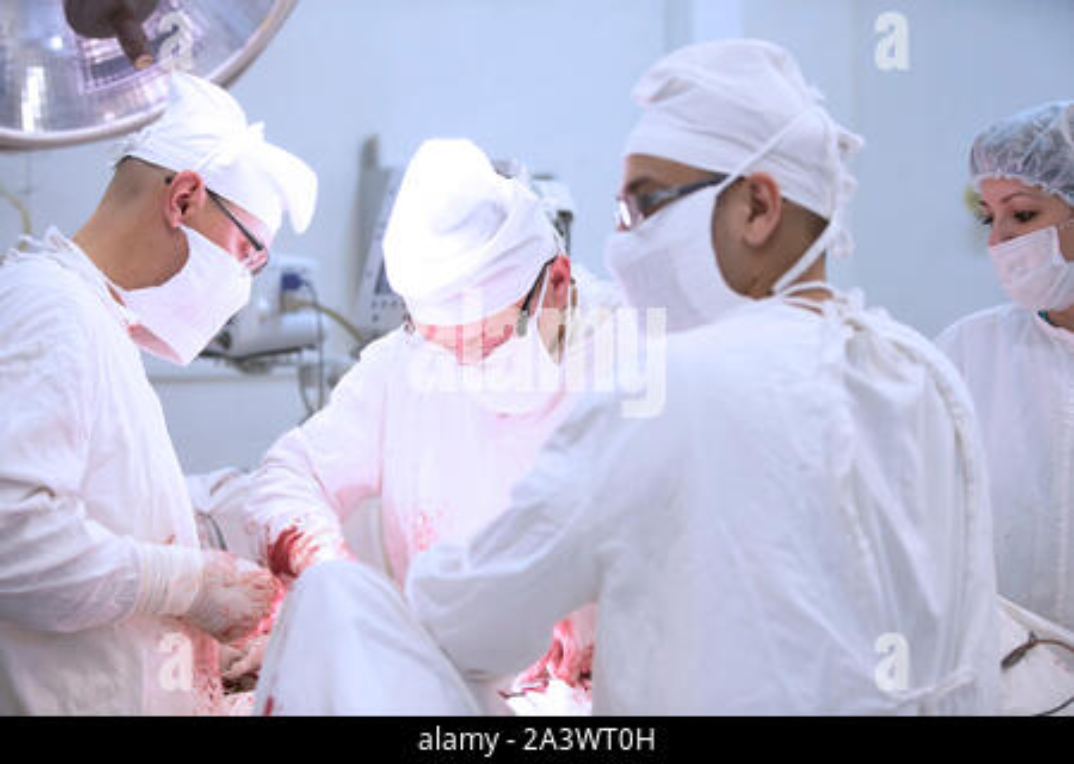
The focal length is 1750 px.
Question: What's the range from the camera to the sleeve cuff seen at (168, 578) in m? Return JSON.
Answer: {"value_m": 1.92}

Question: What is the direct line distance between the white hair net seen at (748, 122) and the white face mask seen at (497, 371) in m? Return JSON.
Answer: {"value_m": 0.64}

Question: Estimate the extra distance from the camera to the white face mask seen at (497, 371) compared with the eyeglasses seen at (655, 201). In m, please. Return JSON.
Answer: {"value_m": 0.50}

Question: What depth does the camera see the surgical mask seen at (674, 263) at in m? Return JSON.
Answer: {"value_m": 1.70}

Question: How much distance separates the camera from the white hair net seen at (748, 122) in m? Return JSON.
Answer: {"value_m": 1.66}

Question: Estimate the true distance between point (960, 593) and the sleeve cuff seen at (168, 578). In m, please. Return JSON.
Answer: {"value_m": 0.85}

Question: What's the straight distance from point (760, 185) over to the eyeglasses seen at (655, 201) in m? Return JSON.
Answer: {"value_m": 0.11}

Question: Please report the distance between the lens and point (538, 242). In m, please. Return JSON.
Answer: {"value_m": 2.15}

